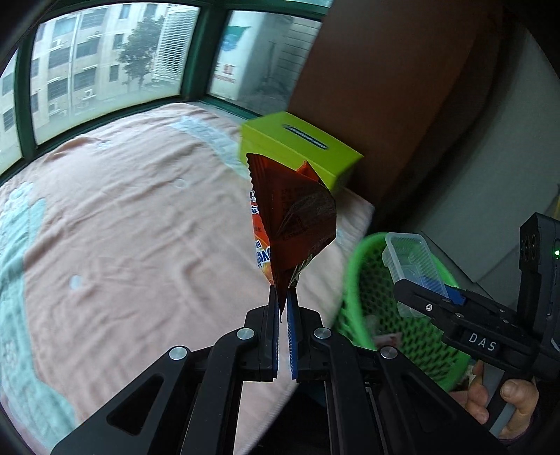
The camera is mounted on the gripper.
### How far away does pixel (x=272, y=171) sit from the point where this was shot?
97 millimeters.

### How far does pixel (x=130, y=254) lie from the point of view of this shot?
224 millimeters.

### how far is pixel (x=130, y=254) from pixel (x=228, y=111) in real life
610 millimeters.

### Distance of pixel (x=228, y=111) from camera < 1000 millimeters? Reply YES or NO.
YES.

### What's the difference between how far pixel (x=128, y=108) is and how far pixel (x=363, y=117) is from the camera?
102 millimeters.

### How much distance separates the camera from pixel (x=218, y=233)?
288 millimeters.

